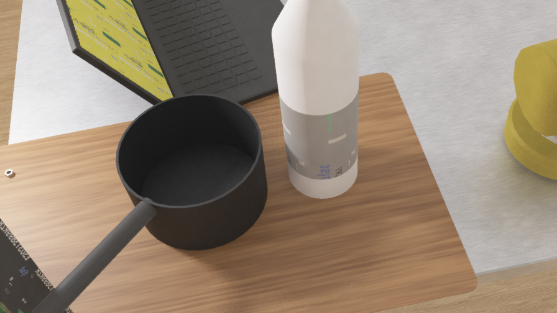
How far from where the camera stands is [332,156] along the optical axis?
2.435ft

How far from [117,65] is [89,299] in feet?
0.935

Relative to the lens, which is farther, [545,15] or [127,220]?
[545,15]

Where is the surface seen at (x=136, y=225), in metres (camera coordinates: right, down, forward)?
(-0.151, 0.073, 0.691)

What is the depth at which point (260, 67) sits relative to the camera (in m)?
0.943

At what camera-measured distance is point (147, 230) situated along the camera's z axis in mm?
800

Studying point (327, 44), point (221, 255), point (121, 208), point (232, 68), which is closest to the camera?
point (327, 44)

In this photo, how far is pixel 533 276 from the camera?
63.72 inches

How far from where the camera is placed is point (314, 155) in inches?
29.14

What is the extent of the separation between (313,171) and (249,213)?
91 mm

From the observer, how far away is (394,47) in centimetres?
96.3

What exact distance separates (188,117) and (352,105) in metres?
0.234

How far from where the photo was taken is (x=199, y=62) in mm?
959

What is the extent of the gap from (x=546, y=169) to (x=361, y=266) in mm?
256

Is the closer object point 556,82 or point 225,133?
point 556,82

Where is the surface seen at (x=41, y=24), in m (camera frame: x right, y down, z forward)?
(-0.389, -0.216, 1.068)

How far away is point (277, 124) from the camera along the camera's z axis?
34.97 inches

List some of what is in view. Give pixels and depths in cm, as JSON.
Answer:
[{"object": "laptop", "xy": [178, 45], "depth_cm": 98.6}, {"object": "pot", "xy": [181, 171], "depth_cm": 84.7}]
